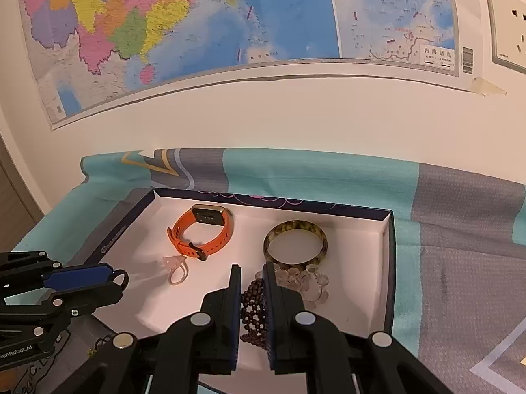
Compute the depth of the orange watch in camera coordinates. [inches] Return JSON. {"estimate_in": 10.9}
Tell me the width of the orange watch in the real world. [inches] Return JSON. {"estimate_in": 2.7}
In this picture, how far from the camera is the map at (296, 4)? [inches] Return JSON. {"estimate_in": 7.5}
